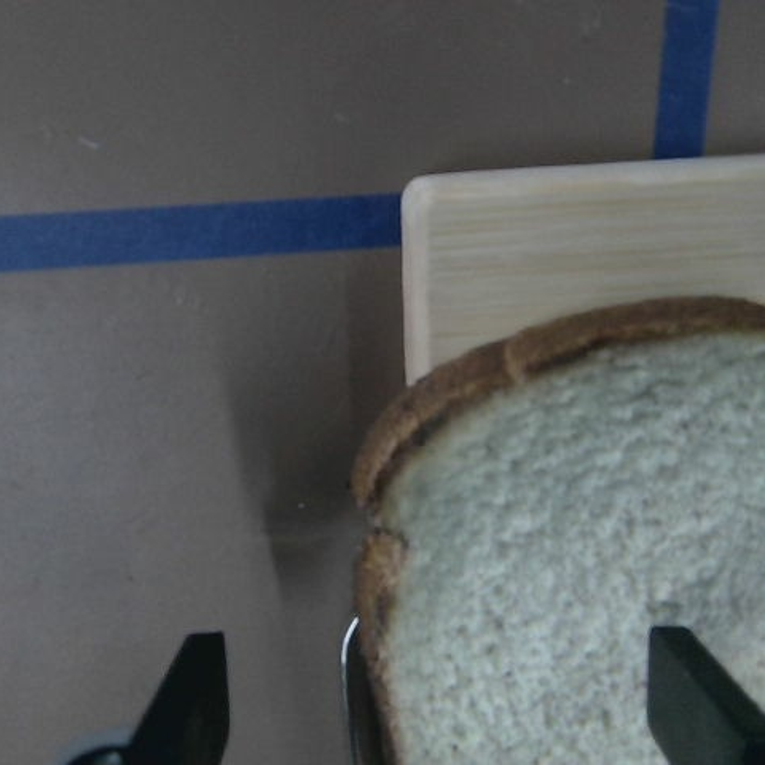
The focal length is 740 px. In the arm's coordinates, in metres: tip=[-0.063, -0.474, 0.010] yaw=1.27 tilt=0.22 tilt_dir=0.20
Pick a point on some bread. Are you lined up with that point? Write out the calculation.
Bread: pixel (617, 470)
Where the gripper would land: (432, 649)
Error right in the picture ≈ 0.030 m
Error up in the picture ≈ 0.047 m
Picture right, in the arm's axes = (cos(yaw), sin(yaw)) = (cos(1.27), sin(1.27)) = (0.296, 0.955)
Picture up, in the arm's axes = (-sin(yaw), cos(yaw)) = (-0.955, 0.296)
Move = error right × picture right + error up × picture up = 0.030 × (0.296, 0.955) + 0.047 × (-0.955, 0.296) = (-0.036, 0.043) m
Goal = tip + move = (-0.063, -0.474) + (-0.036, 0.043) = (-0.099, -0.431) m
Length of the move = √((-0.036)² + 0.043²) = 0.056 m
Lined up (within 0.02 m)? 0.056 ≥ 0.02, so no
